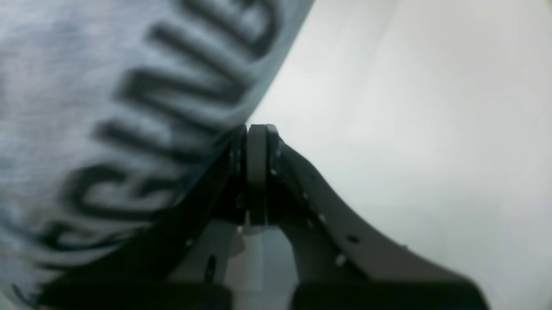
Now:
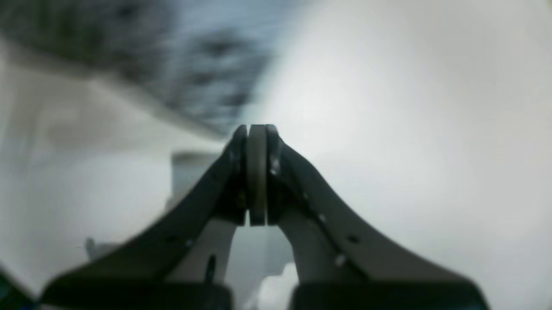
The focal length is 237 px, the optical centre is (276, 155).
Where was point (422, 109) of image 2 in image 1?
[362, 75]
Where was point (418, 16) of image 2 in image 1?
out of view
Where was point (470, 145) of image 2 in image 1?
[436, 107]
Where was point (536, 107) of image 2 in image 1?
[518, 40]
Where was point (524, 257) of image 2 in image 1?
[532, 232]
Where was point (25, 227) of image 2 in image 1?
out of view
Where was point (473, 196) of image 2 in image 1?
[452, 170]
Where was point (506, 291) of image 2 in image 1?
[515, 275]
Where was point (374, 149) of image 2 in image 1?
[311, 136]
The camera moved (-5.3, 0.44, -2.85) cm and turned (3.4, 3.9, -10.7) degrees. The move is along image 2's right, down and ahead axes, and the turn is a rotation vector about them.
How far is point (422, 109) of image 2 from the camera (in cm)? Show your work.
Match in image 1: (362, 75)
Lens distortion: small
With the camera's turn undone = (362, 75) rotated by (-3.4, -3.9, 10.7) degrees = (354, 107)
Disparity in x = 354 - 422 = -68 px
Pixels from centre = 354 - 276 = 78 px
Depth = (focal length * move right - pixels from centre * move ahead) / disparity = (237 * (-5.3) - 78 * (-2.85)) / (-68) = (-1256.1 - (-222.3)) / (-68) = -1033.8 / (-68) = 15.2 cm
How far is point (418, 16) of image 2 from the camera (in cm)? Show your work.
Match in image 1: out of view, so can't triangulate
Estimated depth: about 14.0 cm
